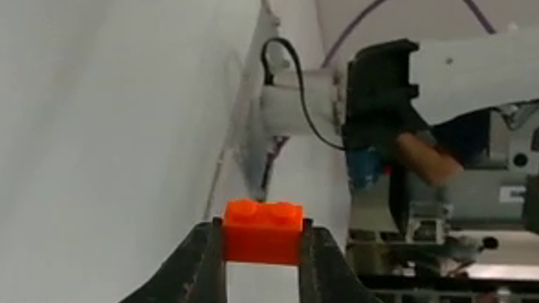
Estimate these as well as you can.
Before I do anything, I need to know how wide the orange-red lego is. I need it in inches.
0.6 inches
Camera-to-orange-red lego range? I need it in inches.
5.6 inches
